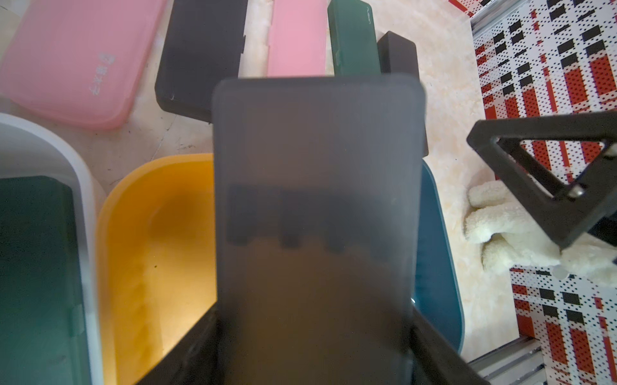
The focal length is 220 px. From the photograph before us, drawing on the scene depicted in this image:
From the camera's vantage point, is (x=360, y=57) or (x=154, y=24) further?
(x=360, y=57)

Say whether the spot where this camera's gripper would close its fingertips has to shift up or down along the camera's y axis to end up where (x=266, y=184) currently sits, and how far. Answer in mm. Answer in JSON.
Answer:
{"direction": "up", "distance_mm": 52}

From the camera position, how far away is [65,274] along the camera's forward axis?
0.470ft

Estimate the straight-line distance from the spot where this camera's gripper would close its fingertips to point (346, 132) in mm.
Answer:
74

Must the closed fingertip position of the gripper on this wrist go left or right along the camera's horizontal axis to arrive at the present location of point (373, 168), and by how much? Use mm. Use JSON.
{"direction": "right", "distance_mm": 20}

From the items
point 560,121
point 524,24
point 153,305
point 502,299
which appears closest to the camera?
point 560,121

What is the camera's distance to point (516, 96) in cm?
51.7

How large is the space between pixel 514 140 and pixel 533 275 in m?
0.52

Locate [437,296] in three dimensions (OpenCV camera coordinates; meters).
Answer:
(0.166, 0.132, 0.287)

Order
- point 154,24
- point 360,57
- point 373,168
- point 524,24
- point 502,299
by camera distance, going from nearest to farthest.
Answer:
point 373,168
point 154,24
point 360,57
point 502,299
point 524,24

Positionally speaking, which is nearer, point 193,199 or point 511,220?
point 193,199

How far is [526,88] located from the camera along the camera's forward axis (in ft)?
1.65

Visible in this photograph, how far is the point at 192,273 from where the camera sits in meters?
0.20

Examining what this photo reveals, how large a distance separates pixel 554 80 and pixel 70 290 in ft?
2.63

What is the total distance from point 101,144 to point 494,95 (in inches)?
30.41

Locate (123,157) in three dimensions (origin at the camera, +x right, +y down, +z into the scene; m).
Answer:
(-0.167, -0.028, 0.192)

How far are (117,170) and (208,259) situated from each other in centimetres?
10.7

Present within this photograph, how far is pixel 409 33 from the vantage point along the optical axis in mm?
411

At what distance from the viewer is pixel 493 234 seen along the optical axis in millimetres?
408

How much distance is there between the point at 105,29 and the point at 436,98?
479 millimetres

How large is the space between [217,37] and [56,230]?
0.20m

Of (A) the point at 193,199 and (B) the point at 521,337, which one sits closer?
(A) the point at 193,199

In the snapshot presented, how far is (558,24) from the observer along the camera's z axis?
45.9 cm

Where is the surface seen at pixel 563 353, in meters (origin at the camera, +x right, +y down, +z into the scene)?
(0.497, 0.301, 0.426)

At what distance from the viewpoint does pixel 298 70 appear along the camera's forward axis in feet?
0.87

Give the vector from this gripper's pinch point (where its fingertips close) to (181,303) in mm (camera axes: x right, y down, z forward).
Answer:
(-115, 43, 95)

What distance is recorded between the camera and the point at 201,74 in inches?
8.19
